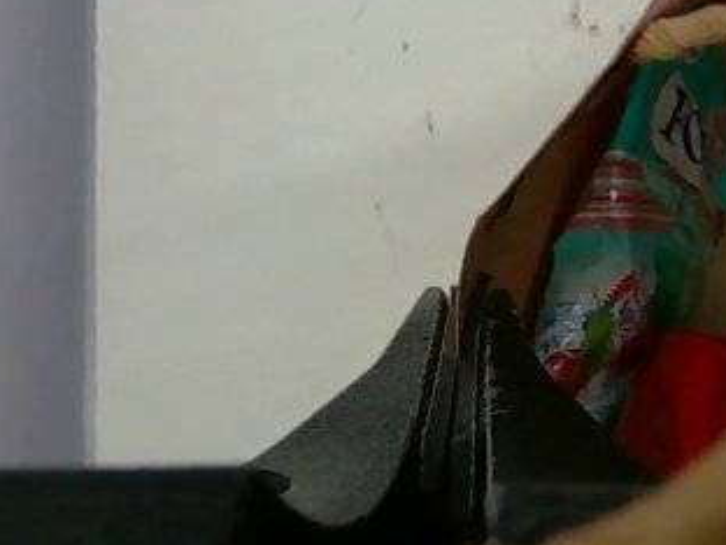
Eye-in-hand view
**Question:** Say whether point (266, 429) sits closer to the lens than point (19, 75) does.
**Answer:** Yep

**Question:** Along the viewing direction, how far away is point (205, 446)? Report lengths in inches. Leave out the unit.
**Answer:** 20

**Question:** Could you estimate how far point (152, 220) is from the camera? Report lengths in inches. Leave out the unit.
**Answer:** 21

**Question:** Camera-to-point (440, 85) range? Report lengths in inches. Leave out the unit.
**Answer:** 19

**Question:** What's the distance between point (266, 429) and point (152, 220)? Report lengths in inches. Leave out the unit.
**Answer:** 6

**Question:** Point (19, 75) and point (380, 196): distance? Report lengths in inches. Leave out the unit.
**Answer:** 10

